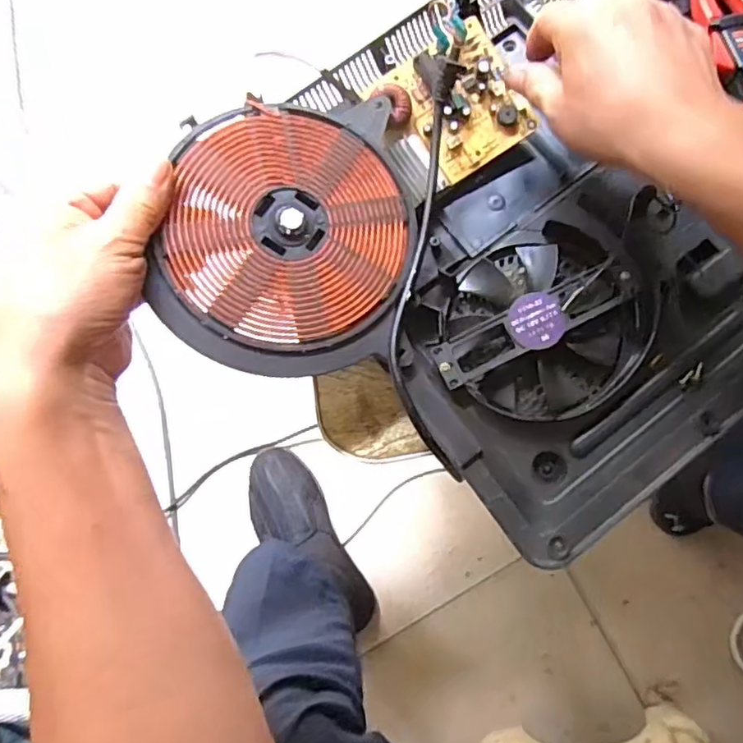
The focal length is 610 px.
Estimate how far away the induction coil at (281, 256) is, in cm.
36.6
